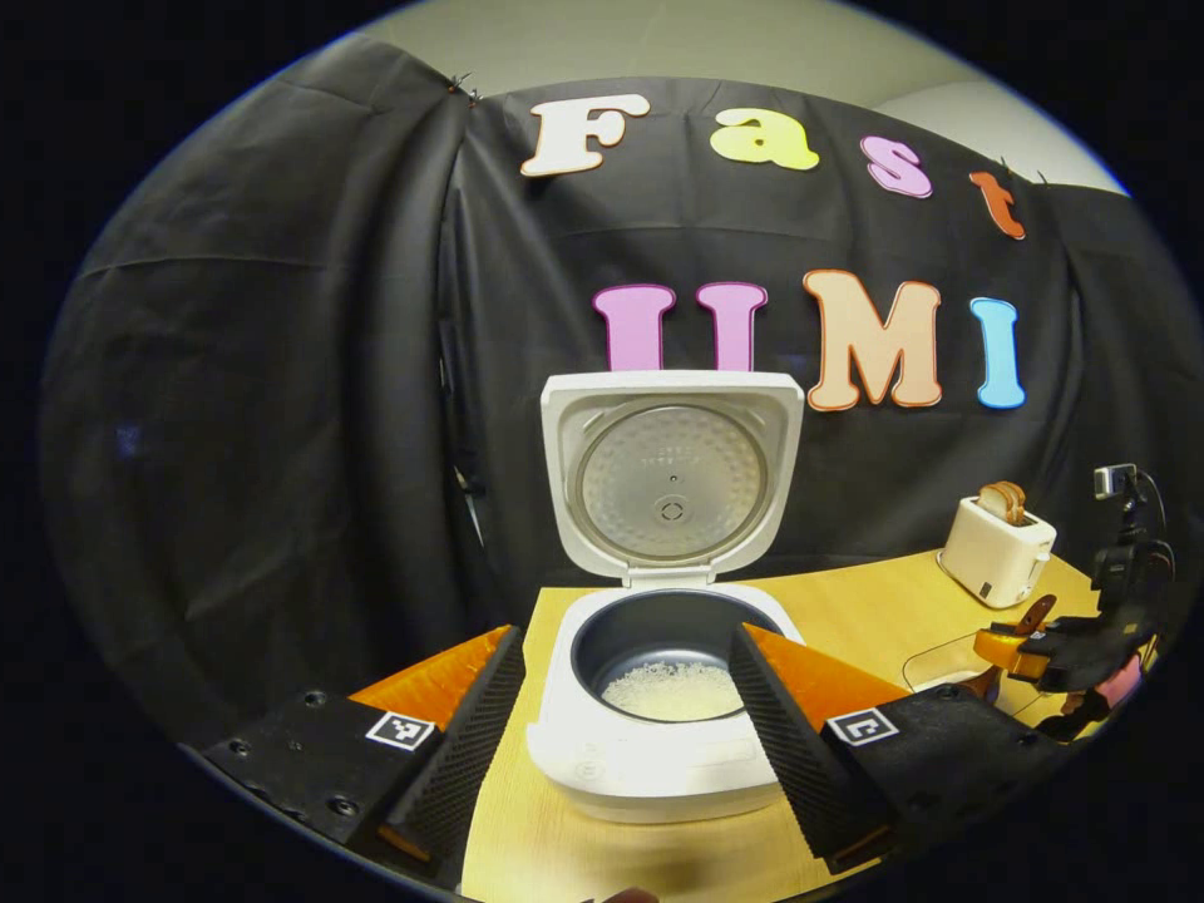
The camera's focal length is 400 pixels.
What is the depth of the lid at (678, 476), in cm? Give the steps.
Actual size: about 22.1 cm
Edge pixels: (549, 481), (791, 472)
Size in the image = sqrt((791 - 549)^2 + (481 - 472)^2) = 242 px
Distance = focal length * actual size / size in the image = 400 * 22.1 / 242 = 36.5 cm
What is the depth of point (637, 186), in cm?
58.0
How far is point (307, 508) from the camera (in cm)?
36.3
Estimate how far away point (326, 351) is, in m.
0.387
